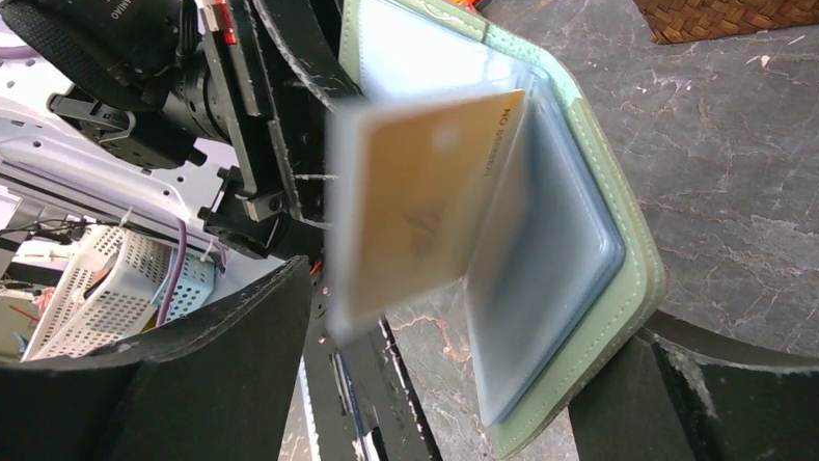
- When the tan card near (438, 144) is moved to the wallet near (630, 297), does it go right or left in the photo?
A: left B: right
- B
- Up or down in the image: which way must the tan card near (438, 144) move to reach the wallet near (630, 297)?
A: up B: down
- B
